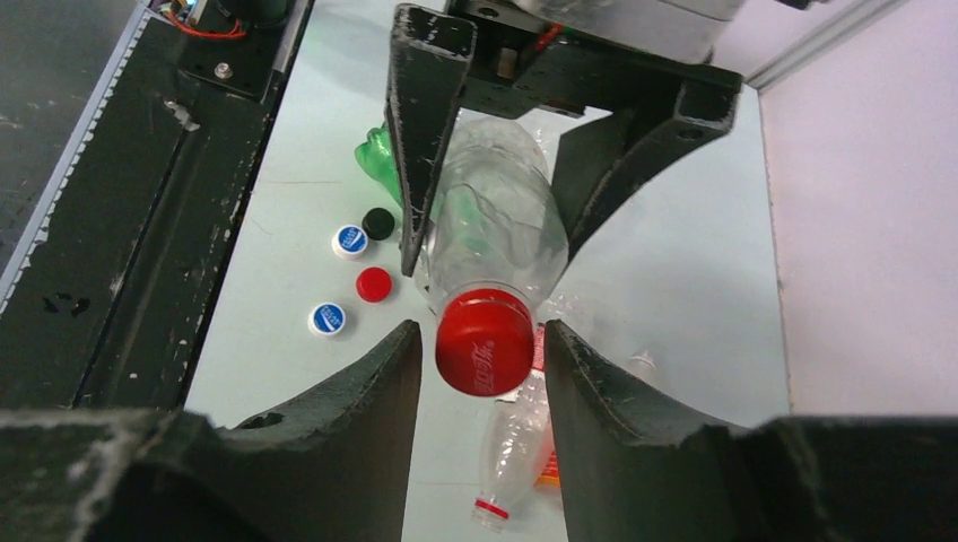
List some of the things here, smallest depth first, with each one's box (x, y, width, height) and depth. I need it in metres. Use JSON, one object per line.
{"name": "red bottle cap", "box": [435, 288, 99, 108], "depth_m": 0.136}
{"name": "blue and white bottle cap", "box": [307, 303, 39, 33], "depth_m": 0.416}
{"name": "blue and white bottle cap", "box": [332, 225, 36, 35], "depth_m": 0.442}
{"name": "red bottle cap", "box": [356, 266, 36, 37], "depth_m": 0.446}

